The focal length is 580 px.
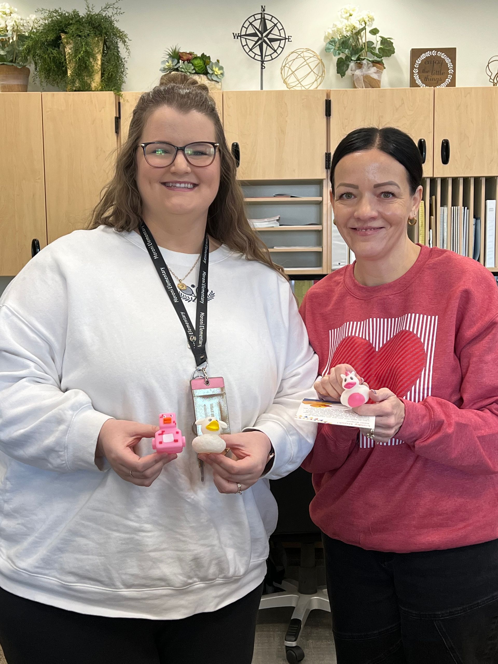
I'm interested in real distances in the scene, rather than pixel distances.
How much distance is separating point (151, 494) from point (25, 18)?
3.76m

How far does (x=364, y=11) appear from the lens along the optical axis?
12.8 ft

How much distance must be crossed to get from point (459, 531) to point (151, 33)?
3.77m

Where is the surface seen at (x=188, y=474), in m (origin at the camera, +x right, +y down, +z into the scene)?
(-0.12, 0.28, 1.15)

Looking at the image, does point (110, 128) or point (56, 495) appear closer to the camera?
point (56, 495)

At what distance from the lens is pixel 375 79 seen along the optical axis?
3.65m

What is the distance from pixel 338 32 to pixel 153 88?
286cm

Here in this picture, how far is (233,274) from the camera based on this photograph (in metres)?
1.30

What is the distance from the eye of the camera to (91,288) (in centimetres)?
113

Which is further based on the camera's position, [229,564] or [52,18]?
[52,18]

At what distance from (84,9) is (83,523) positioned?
382 centimetres

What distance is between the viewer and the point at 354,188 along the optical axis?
1359mm

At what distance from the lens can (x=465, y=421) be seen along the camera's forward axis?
1.19m

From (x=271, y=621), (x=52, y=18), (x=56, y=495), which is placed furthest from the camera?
(x=52, y=18)

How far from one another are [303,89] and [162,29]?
1068mm

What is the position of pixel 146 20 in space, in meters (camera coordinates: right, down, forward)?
(-0.68, -2.07, 3.89)

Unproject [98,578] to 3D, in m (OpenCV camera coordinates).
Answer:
(-0.28, 0.45, 1.07)

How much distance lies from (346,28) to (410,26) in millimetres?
587

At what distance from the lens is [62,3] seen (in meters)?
3.88

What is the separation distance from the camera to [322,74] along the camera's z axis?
3830 mm

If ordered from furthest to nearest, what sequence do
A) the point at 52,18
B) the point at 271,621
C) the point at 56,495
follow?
the point at 52,18 > the point at 271,621 > the point at 56,495

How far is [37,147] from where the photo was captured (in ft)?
11.9

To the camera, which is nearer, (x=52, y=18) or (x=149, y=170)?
(x=149, y=170)
